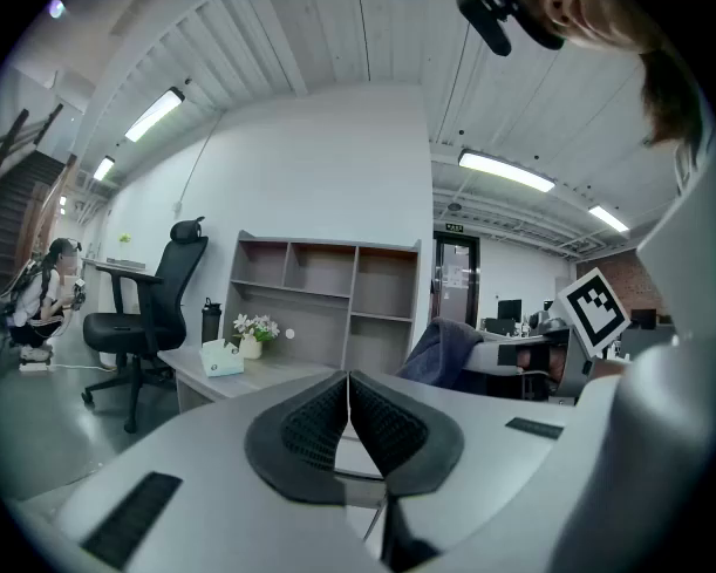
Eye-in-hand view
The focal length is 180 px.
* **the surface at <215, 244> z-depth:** 95.0 centimeters
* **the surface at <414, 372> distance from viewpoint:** 19.1 centimeters
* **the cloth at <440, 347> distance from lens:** 16.5 centimeters
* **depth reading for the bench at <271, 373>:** 59.2 centimeters
